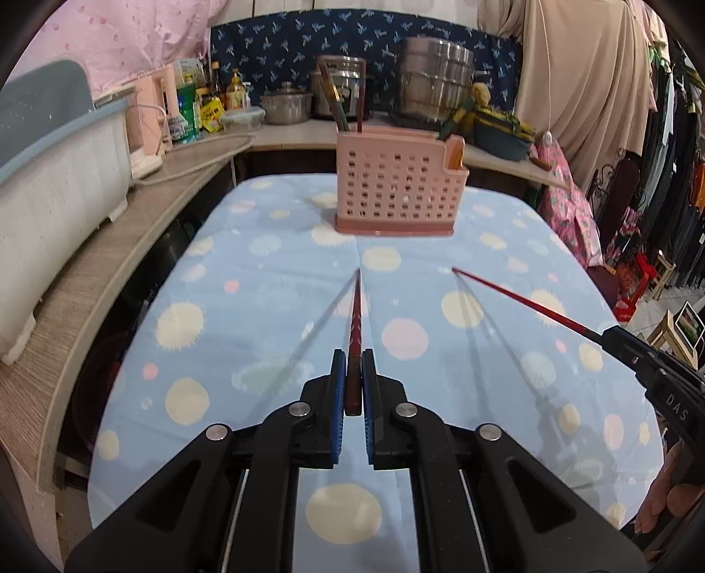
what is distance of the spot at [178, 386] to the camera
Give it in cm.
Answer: ~20.3 centimeters.
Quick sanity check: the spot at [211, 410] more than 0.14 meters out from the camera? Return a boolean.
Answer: True
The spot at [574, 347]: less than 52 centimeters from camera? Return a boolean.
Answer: True
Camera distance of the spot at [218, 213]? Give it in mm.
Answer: ~417 millimeters.
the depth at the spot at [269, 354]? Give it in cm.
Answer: ~24.1 centimeters.
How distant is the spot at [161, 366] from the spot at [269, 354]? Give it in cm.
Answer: ~11.8 centimeters.
